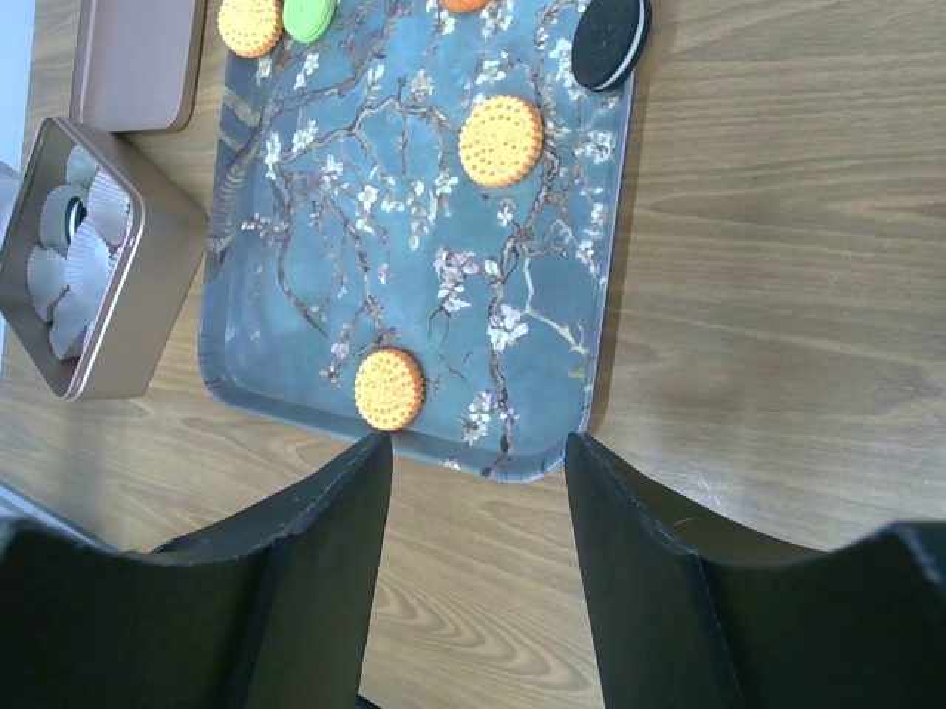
[request] What is the depth value of the orange cookie at [389, 380]? [inches] Answer in JSON.
[reply] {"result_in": 13.3}
[request] What side-to-side motion aligns the claw with the orange cookie at [389, 380]? [inches] Answer in JSON. Count right as positive.
[reply] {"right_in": -2.0}
[request] Do we move right or left to line up with the black cookie at [612, 30]? Answer in JSON.
[reply] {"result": "right"}
[request] What distance along the pointing axis separates the jaws from the black cookie at [612, 30]? [inches] Answer in JSON.
[reply] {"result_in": 8.0}
